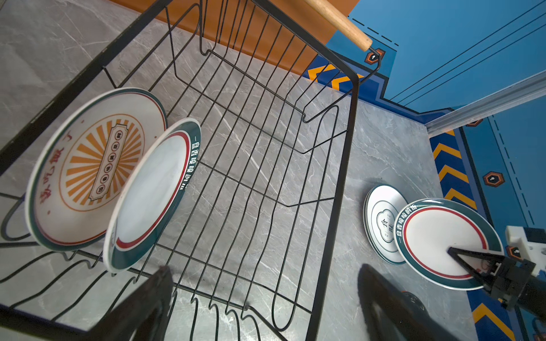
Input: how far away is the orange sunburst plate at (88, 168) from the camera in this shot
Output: 19.5 centimetres
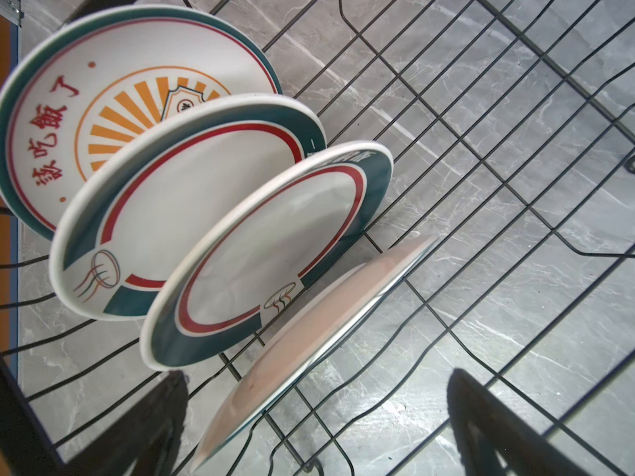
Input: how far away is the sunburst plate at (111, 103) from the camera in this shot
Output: 15.1 centimetres
